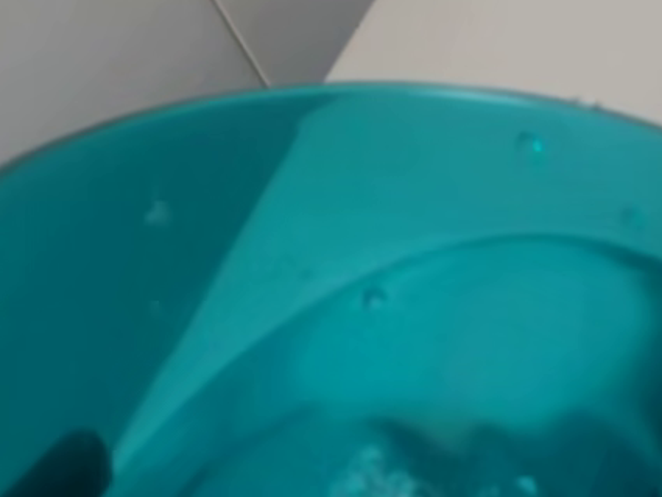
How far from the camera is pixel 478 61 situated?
477 mm

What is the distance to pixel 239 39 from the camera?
61.5cm

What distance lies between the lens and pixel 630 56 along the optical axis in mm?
419

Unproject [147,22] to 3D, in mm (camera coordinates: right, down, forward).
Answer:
(-111, -136, 566)

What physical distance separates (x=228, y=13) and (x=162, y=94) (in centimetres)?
7.1

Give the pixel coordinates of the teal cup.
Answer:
(324, 351)

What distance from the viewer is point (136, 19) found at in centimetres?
55.9

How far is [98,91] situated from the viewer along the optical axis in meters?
0.552

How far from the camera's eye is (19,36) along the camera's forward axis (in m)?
0.508

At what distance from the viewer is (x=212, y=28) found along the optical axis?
0.600 meters

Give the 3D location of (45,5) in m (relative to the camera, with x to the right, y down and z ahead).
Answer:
(-0.156, -0.133, 0.516)

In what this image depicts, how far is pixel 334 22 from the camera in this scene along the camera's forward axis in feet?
2.174

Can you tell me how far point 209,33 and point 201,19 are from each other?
0.036 feet
